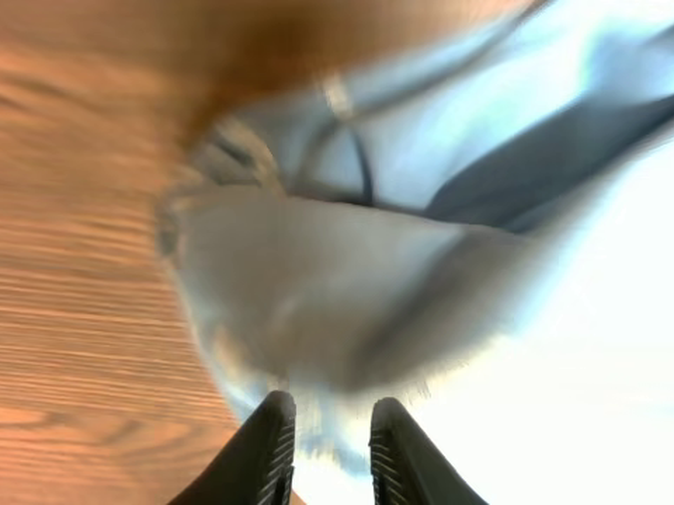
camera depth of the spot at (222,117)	5.1 inches
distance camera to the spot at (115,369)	7.5 inches
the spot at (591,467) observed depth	8.2 inches
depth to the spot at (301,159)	5.3 inches
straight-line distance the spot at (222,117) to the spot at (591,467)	8.7 inches
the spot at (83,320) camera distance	6.9 inches
